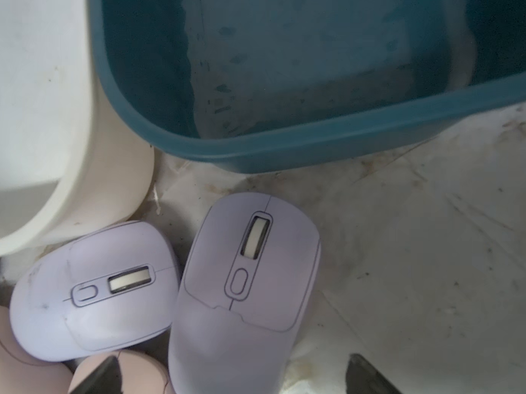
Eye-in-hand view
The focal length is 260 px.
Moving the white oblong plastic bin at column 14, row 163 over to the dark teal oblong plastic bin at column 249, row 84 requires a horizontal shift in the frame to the right.
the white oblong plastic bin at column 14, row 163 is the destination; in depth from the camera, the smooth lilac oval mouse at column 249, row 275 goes farther
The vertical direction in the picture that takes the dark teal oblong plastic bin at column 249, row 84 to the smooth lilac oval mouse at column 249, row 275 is down.
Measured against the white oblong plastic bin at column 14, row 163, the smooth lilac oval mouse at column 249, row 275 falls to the right in the image.
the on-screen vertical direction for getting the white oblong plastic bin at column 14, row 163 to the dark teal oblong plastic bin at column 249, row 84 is up
